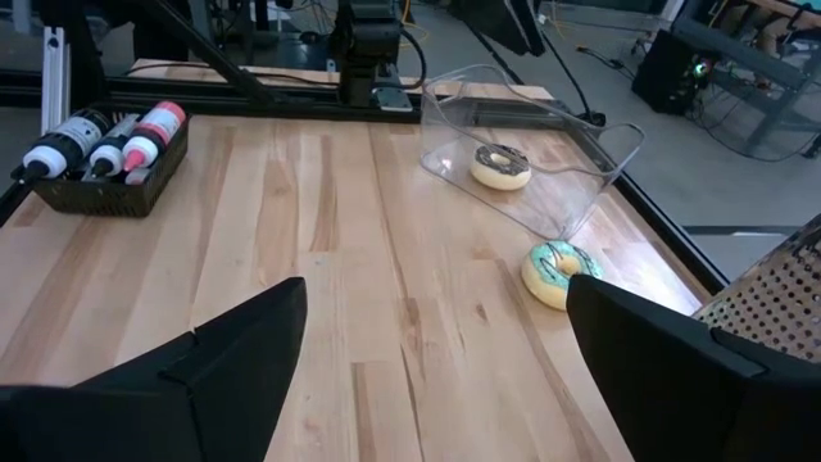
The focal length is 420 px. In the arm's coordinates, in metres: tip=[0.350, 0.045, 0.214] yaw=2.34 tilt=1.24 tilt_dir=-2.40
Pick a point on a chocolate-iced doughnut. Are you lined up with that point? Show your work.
Chocolate-iced doughnut: pixel (499, 163)
Where the gripper would land, going straight down: below the image
Offset right in the image ~ 0.111 m
Offset up in the image ~ 0.367 m
Image right, in the arm's axes = (cos(yaw), sin(yaw)) = (cos(2.34), sin(2.34)) = (-0.696, 0.718)
Image up, in the arm's axes = (-sin(yaw), cos(yaw)) = (-0.718, -0.696)
Move = offset right * image right + offset up * image up = 0.111 * (-0.696, 0.718) + 0.367 * (-0.718, -0.696) = (-0.341, -0.176) m
Target = tip + move = (0.350, 0.045) + (-0.341, -0.176) = (0.009, -0.131) m
Length of the move = sqrt((-0.341)**2 + (-0.176)**2) = 0.384 m
Lined up (within 0.02 m)? 0.384 >= 0.02, so no
